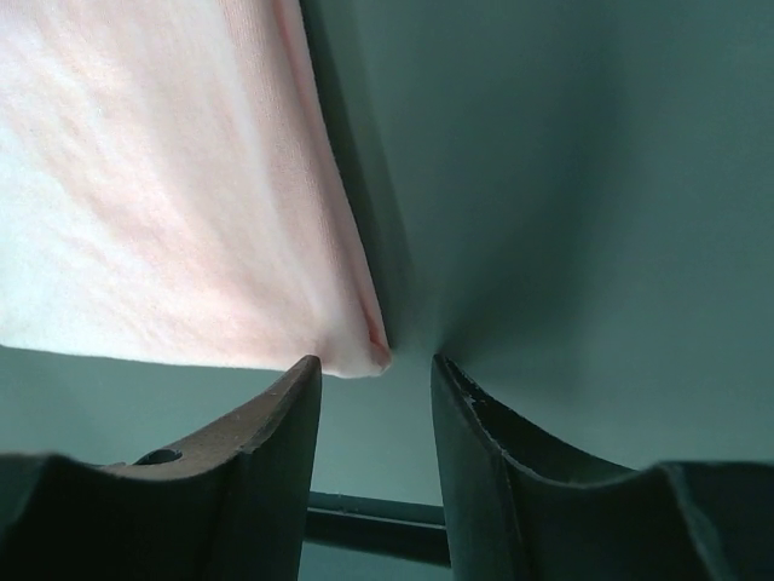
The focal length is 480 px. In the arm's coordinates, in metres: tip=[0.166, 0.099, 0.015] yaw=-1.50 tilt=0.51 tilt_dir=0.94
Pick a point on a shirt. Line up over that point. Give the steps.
Shirt: pixel (145, 182)
Going straight down, the gripper lands at: (383, 346)
Error right in the picture: about -0.085 m
Error up in the picture: about 0.044 m
Picture right, in the arm's axes = (cos(yaw), sin(yaw)) = (cos(-1.50), sin(-1.50)) = (0.071, -0.997)
Picture up, in the arm's axes = (-sin(yaw), cos(yaw)) = (0.997, 0.071)
Move = error right * picture right + error up * picture up = -0.085 * (0.071, -0.997) + 0.044 * (0.997, 0.071) = (0.038, 0.088) m
Target = tip + move = (0.166, 0.099) + (0.038, 0.088) = (0.204, 0.187) m
Distance to move = sqrt(0.038^2 + 0.088^2) = 0.096 m
Lined up already (within 0.02 m)? 0.096 >= 0.02, so no
